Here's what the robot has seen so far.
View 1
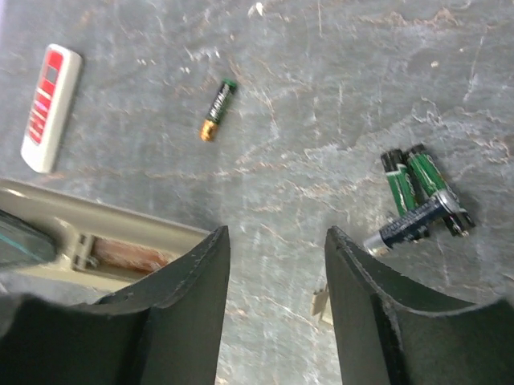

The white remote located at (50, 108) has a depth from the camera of 0.369 meters.
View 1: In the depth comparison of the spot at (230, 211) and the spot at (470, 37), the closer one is the spot at (470, 37).
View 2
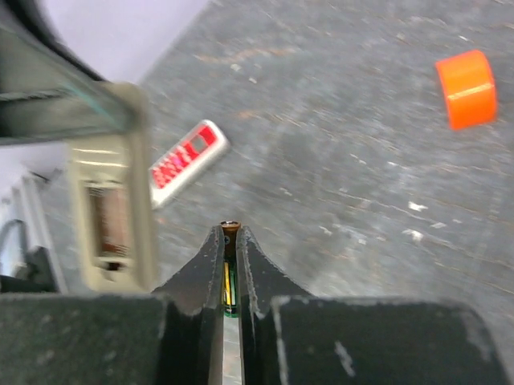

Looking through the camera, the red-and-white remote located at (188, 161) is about 0.421 meters away.
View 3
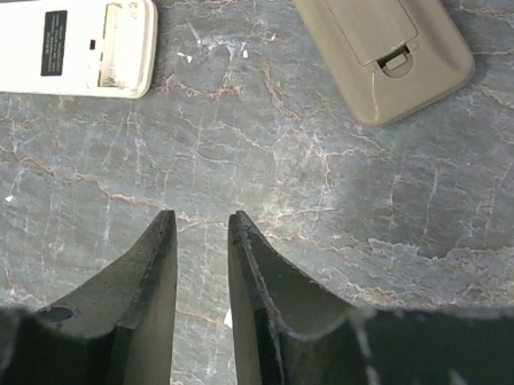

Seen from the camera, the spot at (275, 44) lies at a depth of 0.234 meters.
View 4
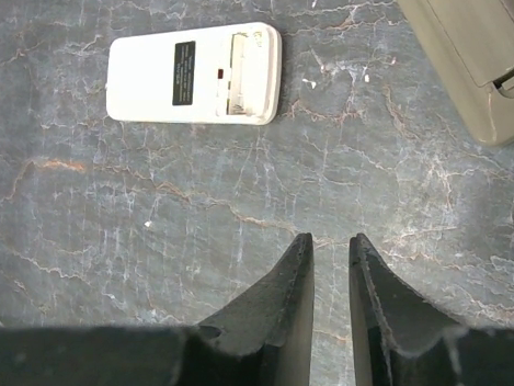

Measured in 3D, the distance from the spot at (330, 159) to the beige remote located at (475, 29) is 0.096 meters.
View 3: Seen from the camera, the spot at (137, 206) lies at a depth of 0.265 meters.
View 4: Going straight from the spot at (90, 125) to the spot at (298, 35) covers 0.187 meters.
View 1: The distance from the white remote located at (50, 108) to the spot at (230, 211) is 0.260 meters.
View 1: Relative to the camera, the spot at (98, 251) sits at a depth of 0.199 meters.
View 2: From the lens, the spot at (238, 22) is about 0.531 meters away.
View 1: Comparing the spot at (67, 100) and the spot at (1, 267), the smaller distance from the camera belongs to the spot at (1, 267).
